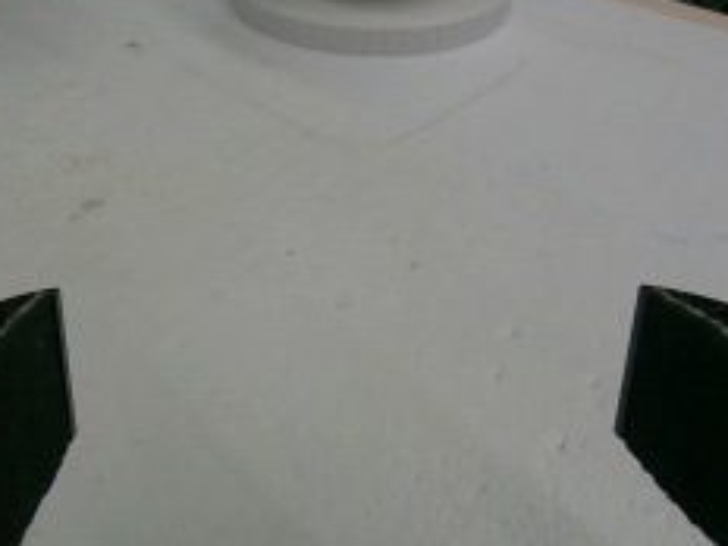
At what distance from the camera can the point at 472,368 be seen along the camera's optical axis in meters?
0.210

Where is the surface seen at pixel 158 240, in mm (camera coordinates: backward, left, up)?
(-243, 75, 12)

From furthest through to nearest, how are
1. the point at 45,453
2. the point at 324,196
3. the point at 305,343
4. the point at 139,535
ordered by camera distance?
the point at 324,196, the point at 305,343, the point at 139,535, the point at 45,453

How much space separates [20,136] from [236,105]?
0.100 m

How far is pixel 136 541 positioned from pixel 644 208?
8.63 inches

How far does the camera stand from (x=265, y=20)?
1.236 ft

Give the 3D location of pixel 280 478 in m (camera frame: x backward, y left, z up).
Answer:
(-0.176, 0.022, -0.054)

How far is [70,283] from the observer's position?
223 millimetres

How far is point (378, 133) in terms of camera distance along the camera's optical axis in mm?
307

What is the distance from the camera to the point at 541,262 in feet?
0.816

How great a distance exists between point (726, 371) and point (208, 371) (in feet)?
0.471

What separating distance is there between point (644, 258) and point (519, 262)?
4.5cm

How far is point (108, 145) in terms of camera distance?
288mm

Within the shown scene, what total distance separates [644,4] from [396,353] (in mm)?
326

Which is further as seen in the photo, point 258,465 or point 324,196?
point 324,196

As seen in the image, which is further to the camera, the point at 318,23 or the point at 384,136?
the point at 318,23

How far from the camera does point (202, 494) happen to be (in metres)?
0.170

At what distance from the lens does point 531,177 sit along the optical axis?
289 mm

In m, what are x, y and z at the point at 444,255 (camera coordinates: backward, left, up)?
(-0.248, -0.027, 0.006)

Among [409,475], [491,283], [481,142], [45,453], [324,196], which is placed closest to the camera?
[45,453]

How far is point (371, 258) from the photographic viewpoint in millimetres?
244

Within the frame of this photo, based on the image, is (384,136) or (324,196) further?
(384,136)

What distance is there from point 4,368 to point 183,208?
0.189 m
